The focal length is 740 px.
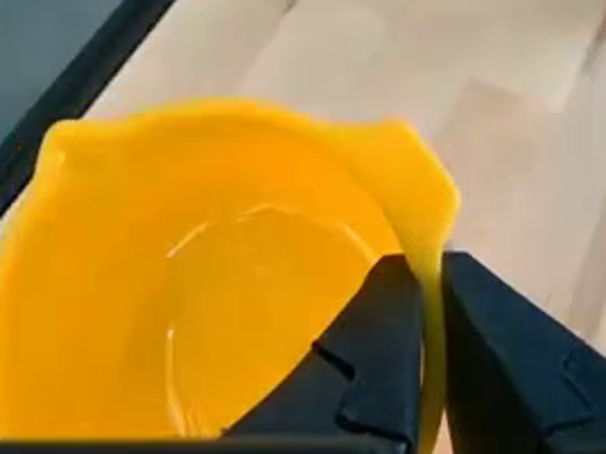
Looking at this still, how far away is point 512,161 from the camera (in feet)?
0.974

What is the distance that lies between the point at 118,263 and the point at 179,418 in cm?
3.1

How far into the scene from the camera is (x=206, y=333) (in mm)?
138

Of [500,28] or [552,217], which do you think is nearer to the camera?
[552,217]

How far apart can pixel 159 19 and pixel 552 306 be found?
0.217 m

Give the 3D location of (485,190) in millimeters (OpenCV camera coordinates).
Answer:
(74, -15, 293)

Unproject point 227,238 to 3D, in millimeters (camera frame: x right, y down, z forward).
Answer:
(-13, 2, 136)

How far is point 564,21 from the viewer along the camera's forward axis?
1.064ft

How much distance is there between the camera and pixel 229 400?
137 mm

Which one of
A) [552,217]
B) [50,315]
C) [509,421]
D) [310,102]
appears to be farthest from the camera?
[310,102]

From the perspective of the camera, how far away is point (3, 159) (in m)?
0.314

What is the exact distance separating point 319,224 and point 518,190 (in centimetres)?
18.2

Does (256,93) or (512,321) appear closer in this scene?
(512,321)

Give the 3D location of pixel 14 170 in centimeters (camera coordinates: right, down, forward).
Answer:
(-11.9, -2.4, 31.2)

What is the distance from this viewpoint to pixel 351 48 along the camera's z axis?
326 mm

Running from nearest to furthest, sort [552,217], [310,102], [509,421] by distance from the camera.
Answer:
[509,421]
[552,217]
[310,102]

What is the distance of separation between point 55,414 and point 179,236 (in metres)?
0.035

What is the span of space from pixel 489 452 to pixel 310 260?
2.46 inches

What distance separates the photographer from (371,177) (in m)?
0.103

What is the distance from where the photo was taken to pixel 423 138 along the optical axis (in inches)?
11.99

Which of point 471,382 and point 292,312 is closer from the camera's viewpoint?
point 471,382

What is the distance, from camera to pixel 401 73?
319 millimetres

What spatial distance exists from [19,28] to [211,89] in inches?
47.58
